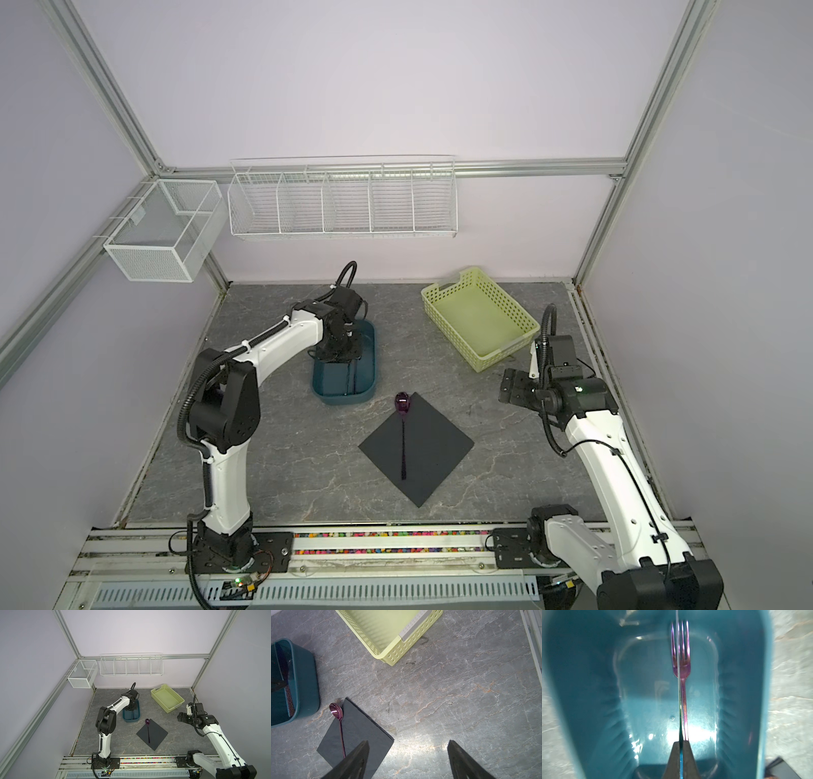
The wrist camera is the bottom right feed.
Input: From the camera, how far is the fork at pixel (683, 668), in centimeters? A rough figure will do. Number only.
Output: 13
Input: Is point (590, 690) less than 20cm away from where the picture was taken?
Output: yes
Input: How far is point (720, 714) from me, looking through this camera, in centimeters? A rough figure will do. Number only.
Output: 13
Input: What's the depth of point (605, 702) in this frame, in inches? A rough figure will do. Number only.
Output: 4
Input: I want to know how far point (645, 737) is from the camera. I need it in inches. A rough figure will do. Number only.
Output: 6
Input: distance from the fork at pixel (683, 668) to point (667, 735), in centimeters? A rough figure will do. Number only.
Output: 10
